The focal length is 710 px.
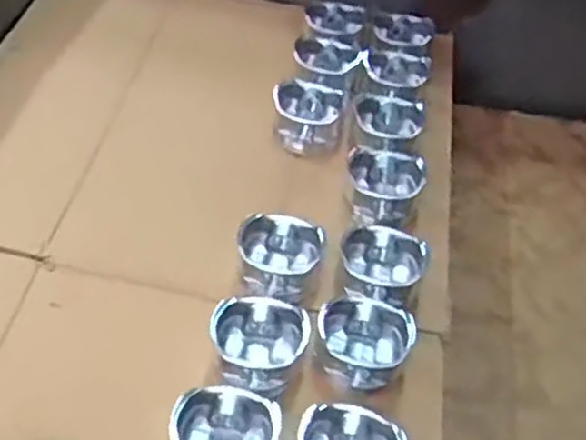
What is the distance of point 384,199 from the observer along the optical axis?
25.87 inches

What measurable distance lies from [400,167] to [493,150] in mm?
286

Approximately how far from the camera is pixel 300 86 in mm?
742

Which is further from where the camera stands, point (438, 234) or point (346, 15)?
point (346, 15)

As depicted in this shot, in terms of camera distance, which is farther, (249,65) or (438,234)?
(249,65)

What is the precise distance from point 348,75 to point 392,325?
1.035ft

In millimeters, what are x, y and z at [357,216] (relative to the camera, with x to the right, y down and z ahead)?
(62, -3, 678)

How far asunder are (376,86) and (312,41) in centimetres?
8.8

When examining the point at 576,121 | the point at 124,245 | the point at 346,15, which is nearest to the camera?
the point at 124,245

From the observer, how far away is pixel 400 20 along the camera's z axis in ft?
2.748

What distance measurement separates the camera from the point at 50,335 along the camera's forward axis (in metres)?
0.589

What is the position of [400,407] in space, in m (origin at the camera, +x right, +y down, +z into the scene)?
(0.086, 0.151, 0.568)

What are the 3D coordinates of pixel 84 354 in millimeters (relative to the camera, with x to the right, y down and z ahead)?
(-171, 110, 578)

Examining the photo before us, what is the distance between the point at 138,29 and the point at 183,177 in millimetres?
220

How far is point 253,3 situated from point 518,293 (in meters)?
0.470

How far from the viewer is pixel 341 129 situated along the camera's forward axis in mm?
745

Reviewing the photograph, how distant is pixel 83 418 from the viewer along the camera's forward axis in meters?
0.545

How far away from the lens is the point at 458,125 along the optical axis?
947mm

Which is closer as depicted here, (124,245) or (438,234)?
(438,234)

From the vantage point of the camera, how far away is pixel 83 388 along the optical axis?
560 millimetres

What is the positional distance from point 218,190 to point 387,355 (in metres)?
0.272

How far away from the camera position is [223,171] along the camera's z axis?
0.766 meters

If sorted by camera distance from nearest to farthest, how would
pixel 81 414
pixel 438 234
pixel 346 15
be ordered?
pixel 81 414 → pixel 438 234 → pixel 346 15
